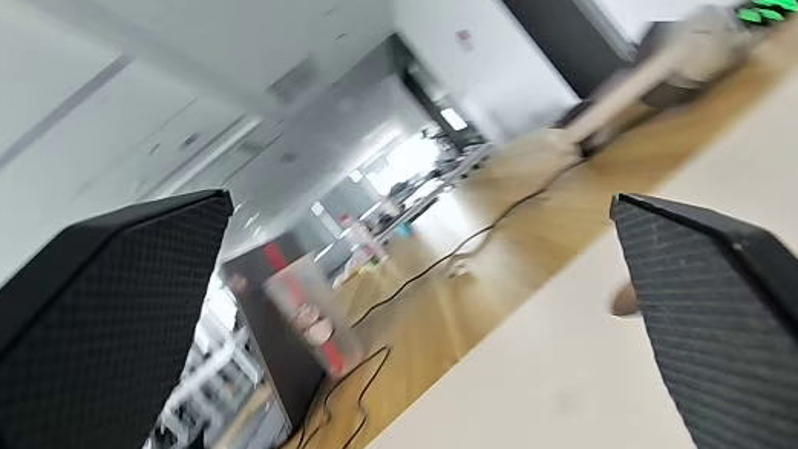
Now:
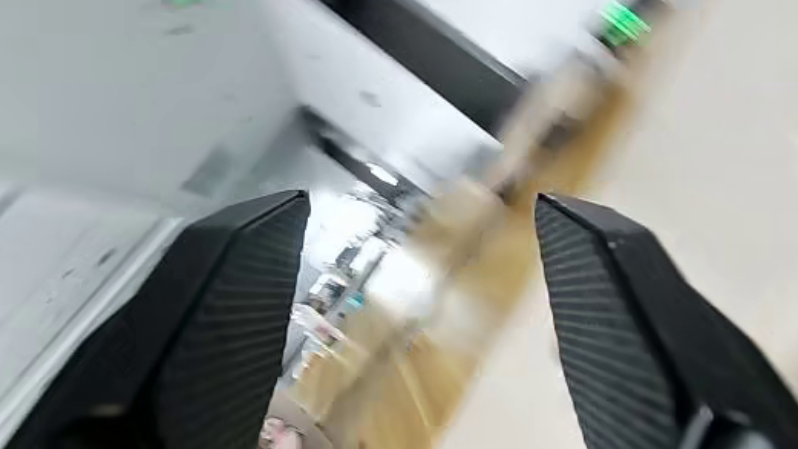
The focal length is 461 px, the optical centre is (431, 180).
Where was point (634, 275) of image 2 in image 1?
on the gripper
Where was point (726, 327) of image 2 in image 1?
on the gripper
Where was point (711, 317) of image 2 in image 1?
on the gripper
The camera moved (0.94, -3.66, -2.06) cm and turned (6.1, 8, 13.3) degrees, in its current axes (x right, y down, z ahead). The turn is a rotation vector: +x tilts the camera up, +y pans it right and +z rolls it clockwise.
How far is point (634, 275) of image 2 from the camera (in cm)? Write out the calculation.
Same point in image 1: it moves with the camera, so can't triangulate
Estimated depth ≈ 6.5 cm
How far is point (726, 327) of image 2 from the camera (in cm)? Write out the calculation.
Same point in image 1: it moves with the camera, so can't triangulate
Estimated depth ≈ 5.9 cm
